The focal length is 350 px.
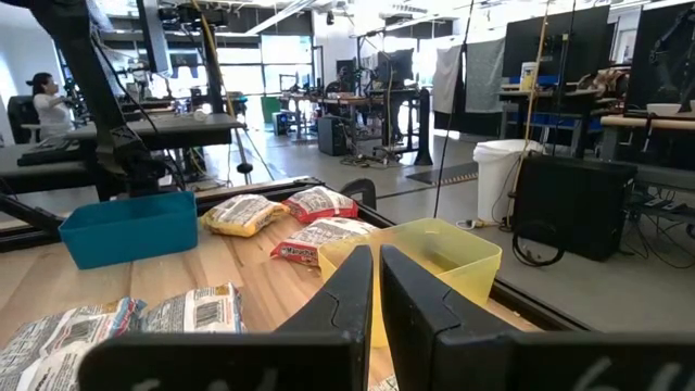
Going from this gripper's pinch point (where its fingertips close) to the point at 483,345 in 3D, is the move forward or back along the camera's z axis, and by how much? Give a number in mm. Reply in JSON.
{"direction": "back", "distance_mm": 66}

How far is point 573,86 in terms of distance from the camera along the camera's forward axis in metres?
2.555

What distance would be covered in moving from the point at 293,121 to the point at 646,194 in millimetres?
4825

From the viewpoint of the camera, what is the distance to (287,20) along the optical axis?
197.79 inches

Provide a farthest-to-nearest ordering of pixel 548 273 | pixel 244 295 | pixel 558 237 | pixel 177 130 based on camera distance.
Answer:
pixel 558 237 → pixel 548 273 → pixel 177 130 → pixel 244 295

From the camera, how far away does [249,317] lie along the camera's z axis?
0.398 metres

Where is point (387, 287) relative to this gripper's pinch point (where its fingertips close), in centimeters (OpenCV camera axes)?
(0.0, 0.4, -2.0)

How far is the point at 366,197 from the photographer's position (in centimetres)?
78.4

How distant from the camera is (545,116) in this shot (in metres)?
2.962

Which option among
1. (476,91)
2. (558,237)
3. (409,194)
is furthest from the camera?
(476,91)

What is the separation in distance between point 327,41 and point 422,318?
5.649m

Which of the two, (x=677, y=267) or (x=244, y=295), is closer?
(x=244, y=295)

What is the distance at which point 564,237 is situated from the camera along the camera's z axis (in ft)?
7.329

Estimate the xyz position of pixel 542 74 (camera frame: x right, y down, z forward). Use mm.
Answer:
(1475, -929, 2603)

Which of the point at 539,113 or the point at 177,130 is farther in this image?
the point at 539,113

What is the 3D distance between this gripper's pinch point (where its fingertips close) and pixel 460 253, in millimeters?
350

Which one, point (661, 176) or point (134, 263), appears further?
point (661, 176)

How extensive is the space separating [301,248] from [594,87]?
3.123 metres

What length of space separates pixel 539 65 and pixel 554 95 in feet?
1.064

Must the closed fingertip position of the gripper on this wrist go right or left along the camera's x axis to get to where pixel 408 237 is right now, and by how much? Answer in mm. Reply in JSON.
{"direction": "right", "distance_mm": 71}

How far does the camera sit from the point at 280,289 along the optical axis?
1.481 ft

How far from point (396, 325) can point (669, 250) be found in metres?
2.983

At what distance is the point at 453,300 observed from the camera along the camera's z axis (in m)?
0.069

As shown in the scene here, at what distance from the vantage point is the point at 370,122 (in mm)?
5634

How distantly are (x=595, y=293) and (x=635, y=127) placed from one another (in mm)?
1139

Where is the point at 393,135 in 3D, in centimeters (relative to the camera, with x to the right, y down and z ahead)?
(71.8, -93.8, 518.9)

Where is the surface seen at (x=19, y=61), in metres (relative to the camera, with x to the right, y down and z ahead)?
(-3.472, -1.466, 3.719)
